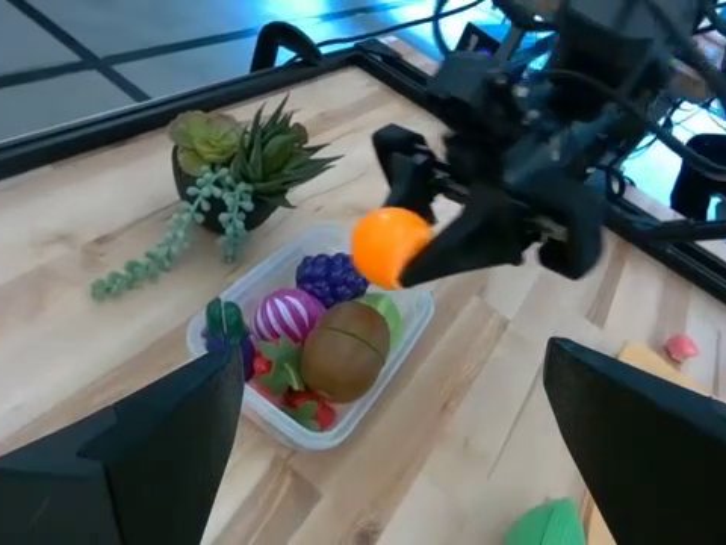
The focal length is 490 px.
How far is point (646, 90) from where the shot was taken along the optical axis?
33.5 cm

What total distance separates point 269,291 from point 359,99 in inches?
17.23

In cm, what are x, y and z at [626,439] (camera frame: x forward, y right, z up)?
(8.1, 4.3, -2.7)

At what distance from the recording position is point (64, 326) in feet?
1.081

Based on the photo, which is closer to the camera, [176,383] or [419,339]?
[176,383]

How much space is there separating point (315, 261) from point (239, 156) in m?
0.101

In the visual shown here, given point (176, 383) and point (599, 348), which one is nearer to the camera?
point (176, 383)

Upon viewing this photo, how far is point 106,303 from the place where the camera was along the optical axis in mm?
352

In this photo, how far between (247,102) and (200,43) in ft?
7.057

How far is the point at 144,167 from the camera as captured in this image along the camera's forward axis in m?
0.460

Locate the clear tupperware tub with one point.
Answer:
(321, 441)

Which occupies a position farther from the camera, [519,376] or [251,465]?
[519,376]

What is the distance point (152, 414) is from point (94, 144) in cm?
46.4

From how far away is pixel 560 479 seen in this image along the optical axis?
38.5 centimetres

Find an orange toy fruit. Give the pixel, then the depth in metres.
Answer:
(389, 247), 0.301 metres

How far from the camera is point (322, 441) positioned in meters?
0.284

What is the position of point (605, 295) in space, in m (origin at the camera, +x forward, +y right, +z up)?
(0.581, 0.284, -0.028)

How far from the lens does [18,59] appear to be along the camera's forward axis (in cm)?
184.7

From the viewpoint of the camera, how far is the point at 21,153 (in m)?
0.401
